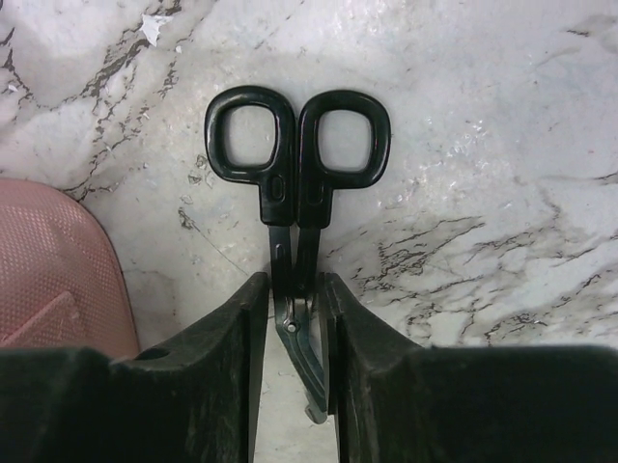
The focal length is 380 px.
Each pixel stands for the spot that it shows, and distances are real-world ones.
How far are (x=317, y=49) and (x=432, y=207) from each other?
6.7 cm

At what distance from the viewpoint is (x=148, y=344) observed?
16.9 centimetres

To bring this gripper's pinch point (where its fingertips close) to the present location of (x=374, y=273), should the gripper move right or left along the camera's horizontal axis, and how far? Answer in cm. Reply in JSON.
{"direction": "right", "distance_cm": 3.1}

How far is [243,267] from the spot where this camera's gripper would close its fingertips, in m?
0.02

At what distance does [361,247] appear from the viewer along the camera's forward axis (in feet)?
0.47

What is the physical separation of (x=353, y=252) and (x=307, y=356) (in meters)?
0.05

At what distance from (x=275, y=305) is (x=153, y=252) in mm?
53

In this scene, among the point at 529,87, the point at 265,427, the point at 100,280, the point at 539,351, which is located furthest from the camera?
the point at 265,427

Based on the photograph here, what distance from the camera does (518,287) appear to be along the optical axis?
0.482ft

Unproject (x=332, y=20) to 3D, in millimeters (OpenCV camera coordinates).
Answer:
(7, -66, 117)

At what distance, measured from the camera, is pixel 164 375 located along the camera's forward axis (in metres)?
0.04

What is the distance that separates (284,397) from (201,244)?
82 millimetres

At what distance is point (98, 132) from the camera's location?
0.444 ft

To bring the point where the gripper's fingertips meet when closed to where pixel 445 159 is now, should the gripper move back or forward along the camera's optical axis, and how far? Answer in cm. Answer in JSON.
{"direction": "back", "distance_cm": 1.8}

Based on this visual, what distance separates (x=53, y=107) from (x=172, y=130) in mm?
43

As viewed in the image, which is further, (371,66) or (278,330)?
(278,330)

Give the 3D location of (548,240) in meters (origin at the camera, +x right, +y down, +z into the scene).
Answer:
(0.088, 0.003, 0.139)

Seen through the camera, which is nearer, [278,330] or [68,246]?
[68,246]

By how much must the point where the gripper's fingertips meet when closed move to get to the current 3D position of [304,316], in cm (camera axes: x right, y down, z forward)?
(0.4, 1.5, 0.2)

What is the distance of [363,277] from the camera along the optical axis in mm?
150

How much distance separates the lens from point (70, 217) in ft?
0.45

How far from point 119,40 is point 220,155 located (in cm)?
4.9

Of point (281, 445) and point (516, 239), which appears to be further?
point (281, 445)

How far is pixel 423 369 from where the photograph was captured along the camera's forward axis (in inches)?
1.36

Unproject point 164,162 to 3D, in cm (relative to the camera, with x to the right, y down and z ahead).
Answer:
(-5.3, -2.6, 13.8)

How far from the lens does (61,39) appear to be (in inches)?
4.90

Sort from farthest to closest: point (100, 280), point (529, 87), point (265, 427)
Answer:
point (265, 427)
point (100, 280)
point (529, 87)
